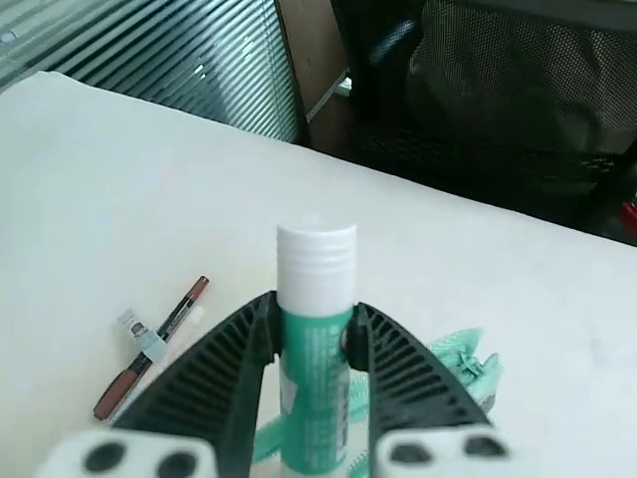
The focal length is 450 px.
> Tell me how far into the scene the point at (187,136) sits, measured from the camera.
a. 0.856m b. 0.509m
b.
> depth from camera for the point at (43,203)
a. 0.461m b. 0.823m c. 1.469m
a.
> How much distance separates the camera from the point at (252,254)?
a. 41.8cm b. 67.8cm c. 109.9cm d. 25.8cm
a.
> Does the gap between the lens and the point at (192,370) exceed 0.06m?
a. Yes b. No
a.
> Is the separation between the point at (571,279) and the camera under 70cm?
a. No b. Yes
b.
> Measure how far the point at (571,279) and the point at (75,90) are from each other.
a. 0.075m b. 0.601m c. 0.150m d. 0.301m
b.
